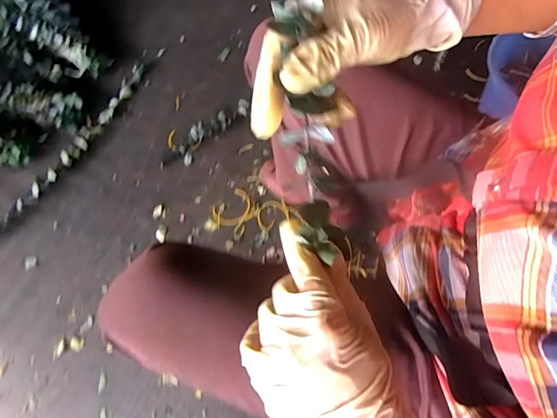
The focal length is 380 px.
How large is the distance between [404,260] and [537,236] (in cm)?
18.9

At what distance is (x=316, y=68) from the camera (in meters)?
0.209

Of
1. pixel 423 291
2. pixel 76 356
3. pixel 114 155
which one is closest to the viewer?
pixel 423 291

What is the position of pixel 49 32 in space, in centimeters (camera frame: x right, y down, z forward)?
(-51.8, -41.6, 95.2)

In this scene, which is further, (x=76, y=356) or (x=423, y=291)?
(x=76, y=356)

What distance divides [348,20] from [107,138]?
32.09 inches

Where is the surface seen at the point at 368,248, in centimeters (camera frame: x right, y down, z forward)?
(18.5, 7.7, 76.1)

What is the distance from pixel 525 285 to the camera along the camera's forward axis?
0.546 feet

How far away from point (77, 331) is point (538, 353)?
32.89 inches

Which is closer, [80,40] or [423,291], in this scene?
[423,291]

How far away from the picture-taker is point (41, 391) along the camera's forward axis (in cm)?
80.2

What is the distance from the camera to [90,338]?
81.5 cm

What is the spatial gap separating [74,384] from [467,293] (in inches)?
29.74

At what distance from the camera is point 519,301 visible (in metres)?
0.168

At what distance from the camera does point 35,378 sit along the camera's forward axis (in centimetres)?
81.3

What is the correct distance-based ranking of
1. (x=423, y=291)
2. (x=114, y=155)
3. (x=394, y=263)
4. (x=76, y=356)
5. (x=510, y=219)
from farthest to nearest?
1. (x=114, y=155)
2. (x=76, y=356)
3. (x=394, y=263)
4. (x=423, y=291)
5. (x=510, y=219)

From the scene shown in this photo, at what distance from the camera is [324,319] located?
9.18 inches

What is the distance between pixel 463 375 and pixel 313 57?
9.64 inches

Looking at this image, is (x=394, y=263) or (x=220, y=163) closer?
(x=394, y=263)

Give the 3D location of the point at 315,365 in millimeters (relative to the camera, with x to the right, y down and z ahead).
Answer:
(24, 88, 232)

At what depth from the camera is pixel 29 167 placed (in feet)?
2.987

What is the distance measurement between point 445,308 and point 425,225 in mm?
76

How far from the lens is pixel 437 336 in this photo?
0.303 meters
